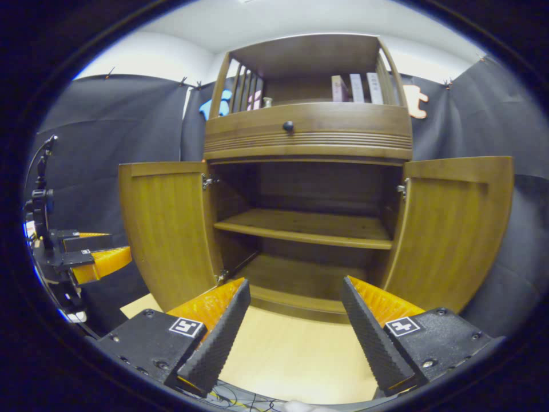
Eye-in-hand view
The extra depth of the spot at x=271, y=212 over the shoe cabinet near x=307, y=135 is 35.1 cm.
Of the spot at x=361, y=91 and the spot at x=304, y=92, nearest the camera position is the spot at x=361, y=91.
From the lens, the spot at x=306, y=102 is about 78.3 cm away.
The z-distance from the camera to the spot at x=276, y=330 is 49.3 cm.
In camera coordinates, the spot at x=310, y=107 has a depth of 38.2 cm.
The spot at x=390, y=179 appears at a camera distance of 49.2 cm.
